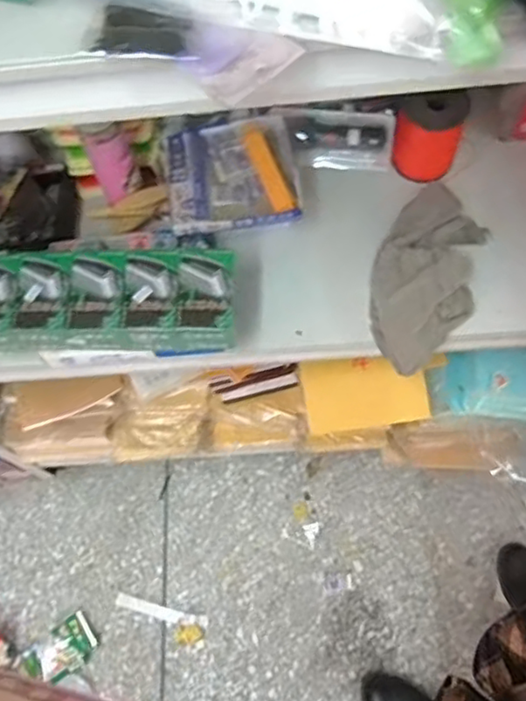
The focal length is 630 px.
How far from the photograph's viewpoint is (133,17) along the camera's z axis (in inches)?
14.58

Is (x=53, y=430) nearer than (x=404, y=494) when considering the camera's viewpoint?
Yes

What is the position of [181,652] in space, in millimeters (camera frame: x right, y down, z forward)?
(-157, 579, 1220)

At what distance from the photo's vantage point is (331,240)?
1.06 metres

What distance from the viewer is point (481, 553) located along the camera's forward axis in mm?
1240

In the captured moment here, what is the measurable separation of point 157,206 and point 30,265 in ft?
0.59

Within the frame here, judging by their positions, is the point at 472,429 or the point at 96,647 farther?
the point at 96,647

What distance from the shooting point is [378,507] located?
130.7 cm

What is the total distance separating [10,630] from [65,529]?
0.703 ft

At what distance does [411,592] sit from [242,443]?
440mm

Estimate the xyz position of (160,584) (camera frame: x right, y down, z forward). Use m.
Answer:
(-0.206, 0.469, 1.274)

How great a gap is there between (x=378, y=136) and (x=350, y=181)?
6.87 inches

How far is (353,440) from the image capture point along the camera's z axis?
1.16 m

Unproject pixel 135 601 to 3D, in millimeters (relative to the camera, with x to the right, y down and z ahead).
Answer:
(-253, 499, 1266)

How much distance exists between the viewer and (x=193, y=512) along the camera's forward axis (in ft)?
4.36

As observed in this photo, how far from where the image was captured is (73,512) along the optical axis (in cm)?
135.6

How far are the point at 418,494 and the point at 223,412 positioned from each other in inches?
19.91

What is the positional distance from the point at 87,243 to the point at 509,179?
1.852ft

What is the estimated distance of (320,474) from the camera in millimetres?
1337

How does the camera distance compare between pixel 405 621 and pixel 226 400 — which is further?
pixel 405 621

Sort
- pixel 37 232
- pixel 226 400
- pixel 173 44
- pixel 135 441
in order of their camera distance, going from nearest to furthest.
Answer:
1. pixel 173 44
2. pixel 37 232
3. pixel 226 400
4. pixel 135 441

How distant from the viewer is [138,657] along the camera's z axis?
1.23 meters

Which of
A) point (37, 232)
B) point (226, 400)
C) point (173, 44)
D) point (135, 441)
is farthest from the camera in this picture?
point (135, 441)
